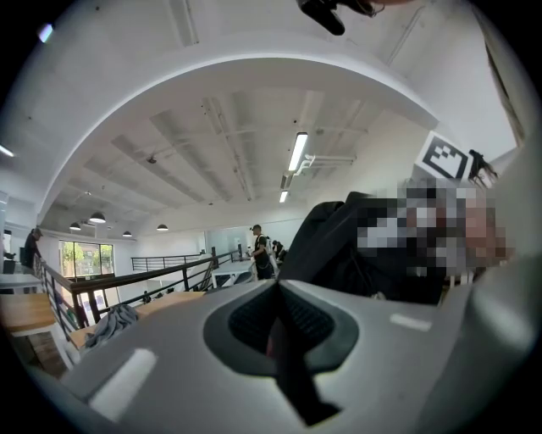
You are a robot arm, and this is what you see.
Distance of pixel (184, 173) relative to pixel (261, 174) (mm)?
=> About 2709 millimetres.
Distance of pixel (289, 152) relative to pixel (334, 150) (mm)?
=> About 1207 millimetres.
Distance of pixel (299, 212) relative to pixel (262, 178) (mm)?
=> About 2660 millimetres.
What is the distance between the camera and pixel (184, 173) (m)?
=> About 3.755 metres.
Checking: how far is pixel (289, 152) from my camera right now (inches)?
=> About 129.2 inches.
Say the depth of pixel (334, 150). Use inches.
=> About 118.1 inches.
